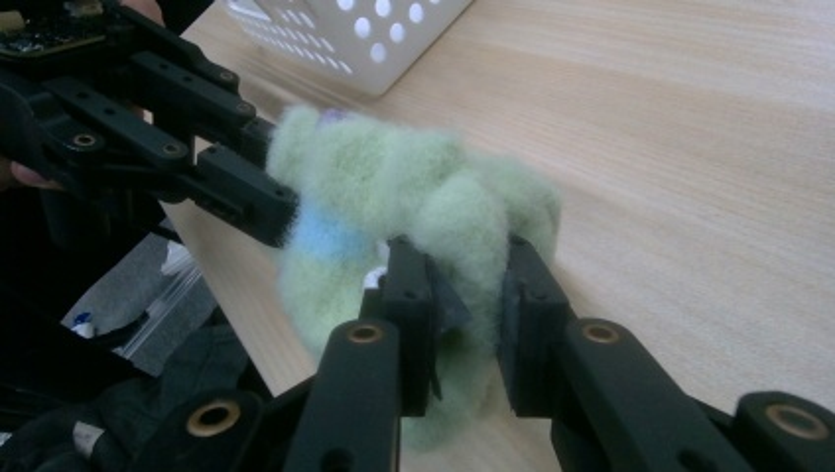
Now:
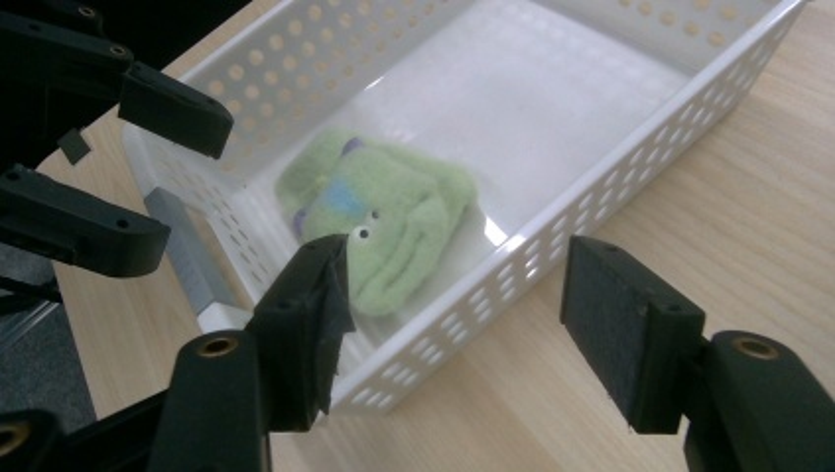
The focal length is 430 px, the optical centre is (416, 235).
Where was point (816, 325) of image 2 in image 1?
out of view
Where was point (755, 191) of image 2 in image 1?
out of view
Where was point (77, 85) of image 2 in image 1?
moved
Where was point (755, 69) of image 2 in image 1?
out of view
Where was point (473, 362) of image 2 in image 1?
[457, 36]
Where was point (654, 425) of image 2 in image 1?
on the gripper
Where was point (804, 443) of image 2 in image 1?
on the gripper
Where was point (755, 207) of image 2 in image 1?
out of view
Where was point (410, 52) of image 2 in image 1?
out of view
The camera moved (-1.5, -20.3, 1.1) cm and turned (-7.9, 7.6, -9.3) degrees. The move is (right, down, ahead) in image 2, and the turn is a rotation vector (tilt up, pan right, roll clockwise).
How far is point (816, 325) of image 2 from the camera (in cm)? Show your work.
In image 1: out of view, so can't triangulate
Depth by eye ≈ 18.0 cm
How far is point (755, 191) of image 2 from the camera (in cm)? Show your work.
In image 1: out of view, so can't triangulate
Depth by eye ≈ 21.0 cm
